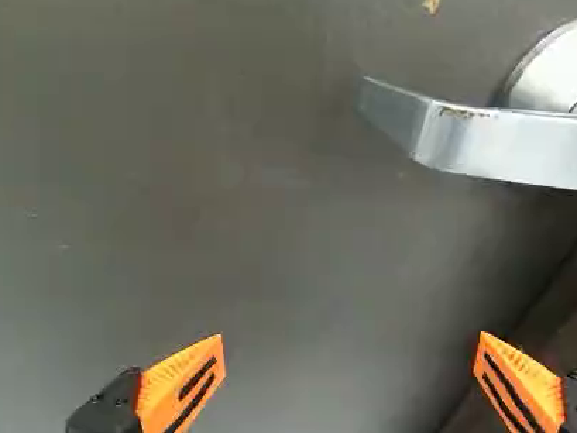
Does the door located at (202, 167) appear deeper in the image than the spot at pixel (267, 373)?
No
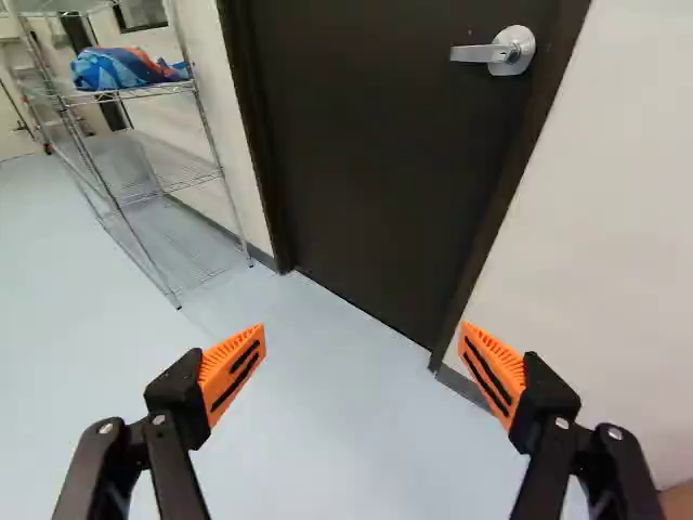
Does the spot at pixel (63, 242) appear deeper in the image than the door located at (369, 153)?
Yes
